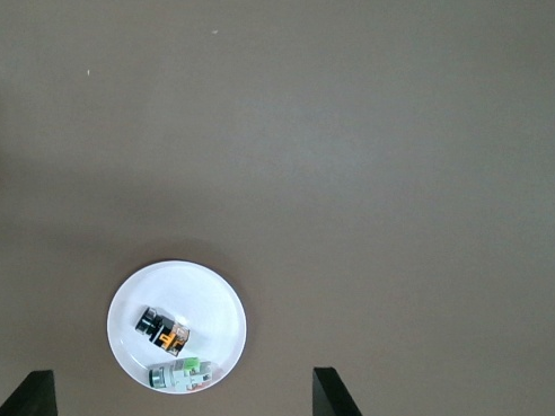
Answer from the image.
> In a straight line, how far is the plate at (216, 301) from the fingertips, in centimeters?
42.0
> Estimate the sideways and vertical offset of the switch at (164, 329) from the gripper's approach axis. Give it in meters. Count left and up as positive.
(+0.047, -0.127)
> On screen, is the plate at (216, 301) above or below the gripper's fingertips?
above
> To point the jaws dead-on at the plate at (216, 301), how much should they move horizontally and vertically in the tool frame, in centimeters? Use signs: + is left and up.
(-1.9, -9.9)
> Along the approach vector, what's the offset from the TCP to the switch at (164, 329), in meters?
0.381
